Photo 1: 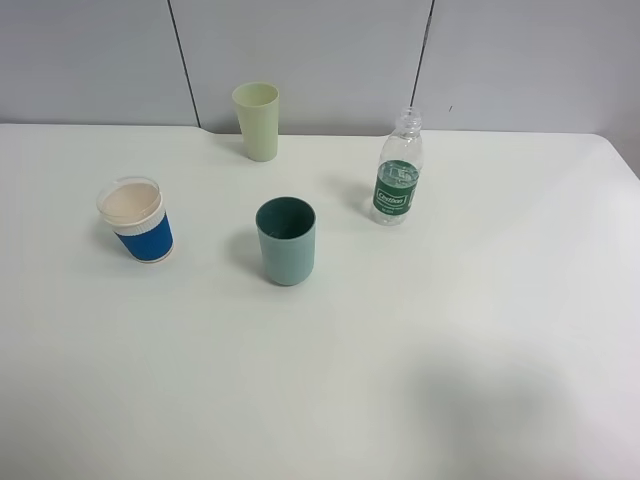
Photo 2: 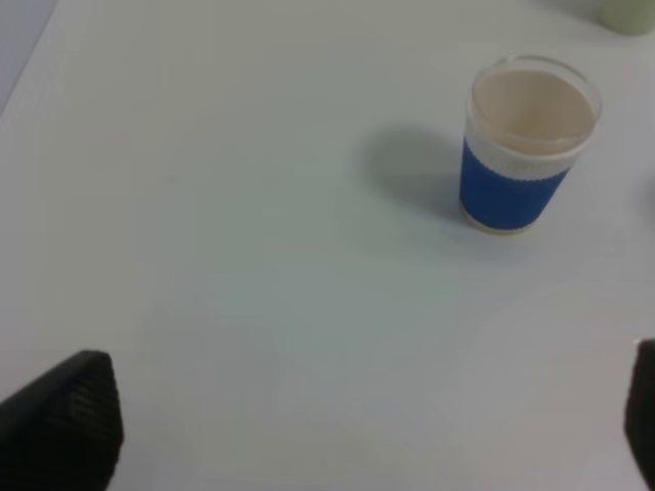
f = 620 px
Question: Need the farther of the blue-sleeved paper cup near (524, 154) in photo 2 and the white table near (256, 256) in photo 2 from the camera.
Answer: The white table.

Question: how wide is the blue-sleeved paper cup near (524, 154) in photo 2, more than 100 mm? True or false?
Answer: False.

